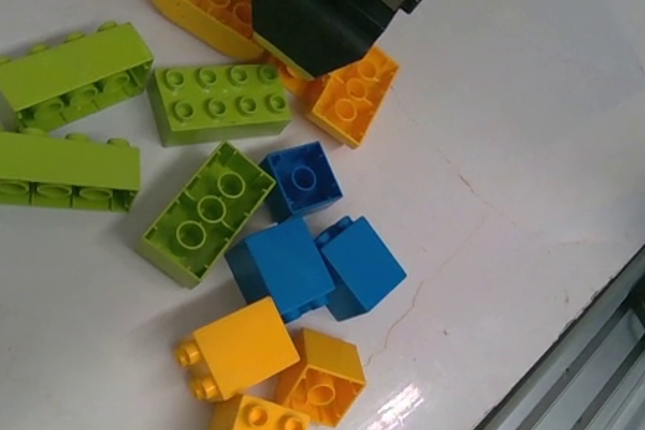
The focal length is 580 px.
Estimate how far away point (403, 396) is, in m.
0.312
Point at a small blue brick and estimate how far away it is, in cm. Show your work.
Location: (366, 270)
Edge pixels: (324, 230), (377, 304)
Size in pixels = √((377 - 324)² + (304 - 230)²) = 91 px
True size ≈ 4.4 cm
Depth = focal length × true size / size in pixels = 580 × 4.4 / 91 = 28.0 cm
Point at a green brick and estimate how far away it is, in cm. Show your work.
Location: (203, 103)
Edge pixels: (153, 108), (285, 94)
Size in pixels = √((285 - 153)² + (108 - 94)²) = 133 px
True size ≈ 6.4 cm
Depth = focal length × true size / size in pixels = 580 × 6.4 / 133 = 27.9 cm
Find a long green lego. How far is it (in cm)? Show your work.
Location: (206, 216)
Edge pixels: (162, 270), (250, 161)
Size in pixels = √((250 - 162)² + (270 - 161)²) = 140 px
True size ≈ 6.7 cm
Depth = focal length × true size / size in pixels = 580 × 6.7 / 140 = 27.8 cm
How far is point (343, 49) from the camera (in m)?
0.244
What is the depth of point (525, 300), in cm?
37.0
